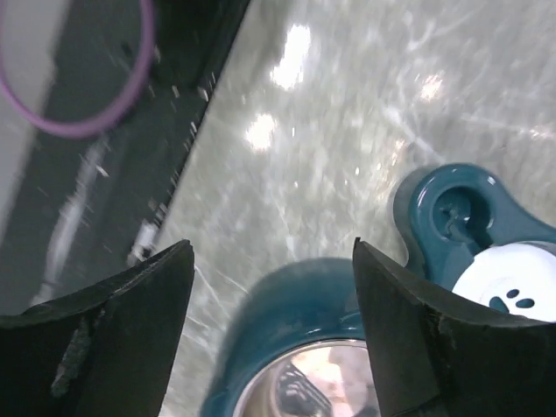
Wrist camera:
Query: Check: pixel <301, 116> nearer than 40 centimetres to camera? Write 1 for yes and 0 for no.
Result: 1
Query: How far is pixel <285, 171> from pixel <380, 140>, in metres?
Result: 0.071 metres.
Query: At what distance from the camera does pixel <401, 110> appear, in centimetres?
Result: 23.7 centimetres.
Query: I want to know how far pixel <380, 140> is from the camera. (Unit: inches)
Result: 9.4 inches.
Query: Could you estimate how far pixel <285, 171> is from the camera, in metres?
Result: 0.249 metres.
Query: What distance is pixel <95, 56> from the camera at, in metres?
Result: 0.255 metres.
